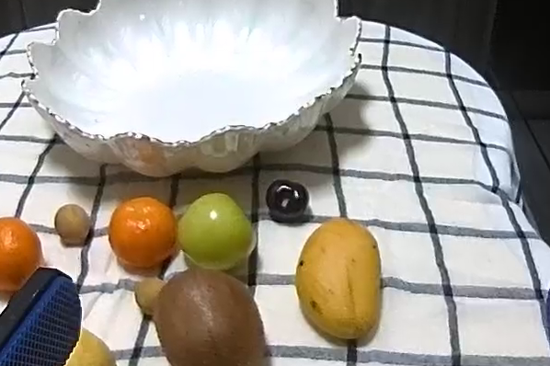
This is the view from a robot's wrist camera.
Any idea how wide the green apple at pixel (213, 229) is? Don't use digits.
Four centimetres.
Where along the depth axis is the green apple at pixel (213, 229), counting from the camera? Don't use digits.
Thirty-three centimetres.
